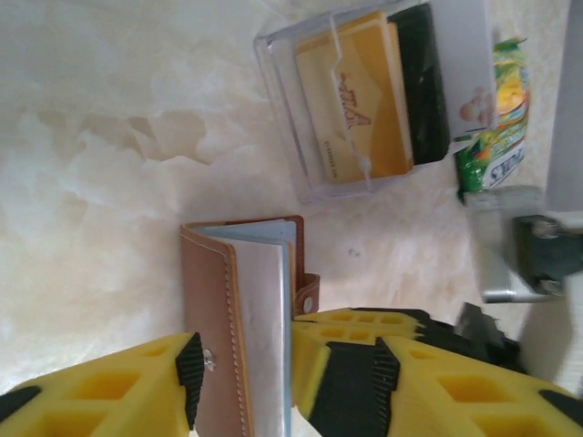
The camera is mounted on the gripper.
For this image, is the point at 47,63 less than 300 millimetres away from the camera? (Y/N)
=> Y
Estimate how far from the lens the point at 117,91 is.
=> 166 millimetres
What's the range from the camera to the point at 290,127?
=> 230 millimetres
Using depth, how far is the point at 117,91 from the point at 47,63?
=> 28 millimetres
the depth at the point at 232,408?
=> 160 millimetres
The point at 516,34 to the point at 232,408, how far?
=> 518 millimetres
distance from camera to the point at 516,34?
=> 434 millimetres
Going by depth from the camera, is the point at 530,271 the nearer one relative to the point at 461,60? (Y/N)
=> Y
